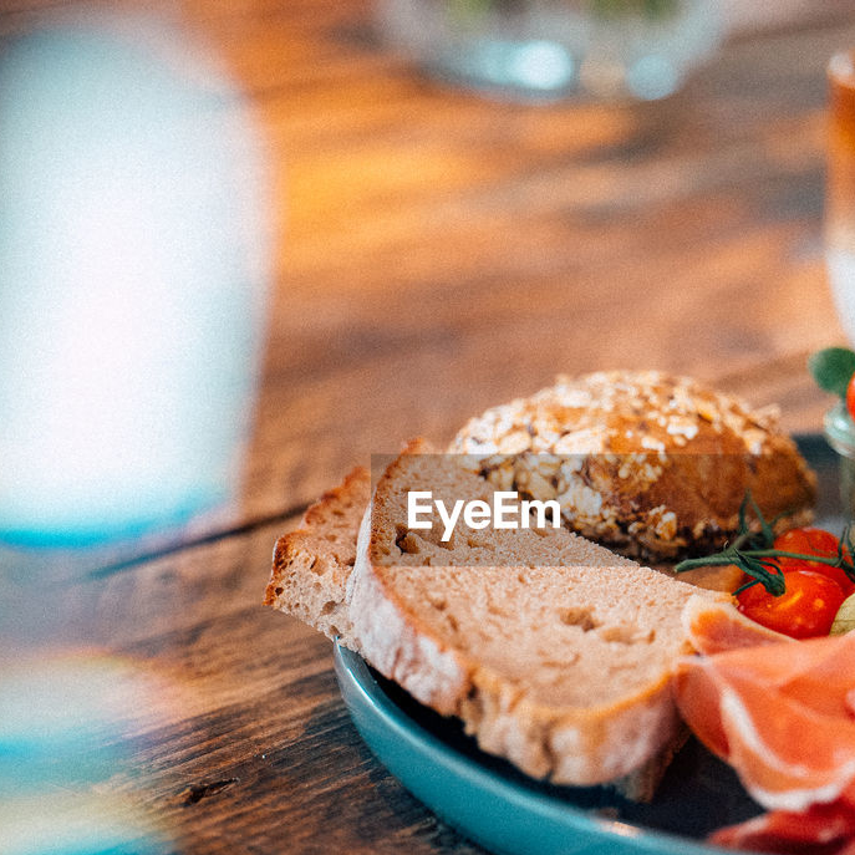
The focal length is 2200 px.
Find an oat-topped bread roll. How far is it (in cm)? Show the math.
Location: (642, 461)
Opposite edges: (457, 434), (810, 483)
Span in the image = sqrt((810 - 457)**2 + (483 - 434)**2) = 356 px
Physical span ~ 9.7 cm
Depth = focal length * physical span / span in the image = 2200 * 9.7 / 356 = 59.9 cm
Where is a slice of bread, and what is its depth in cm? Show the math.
Location: (500, 625)
Opposite edges: (309, 523), (685, 729)
Span in the image = sqrt((685 - 309)**2 + (729 - 523)**2) = 429 px
Physical span ~ 10.1 cm
Depth = focal length * physical span / span in the image = 2200 * 10.1 / 429 = 51.8 cm
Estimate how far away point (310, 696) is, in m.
0.557
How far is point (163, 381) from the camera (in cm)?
80.9
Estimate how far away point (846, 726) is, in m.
0.469
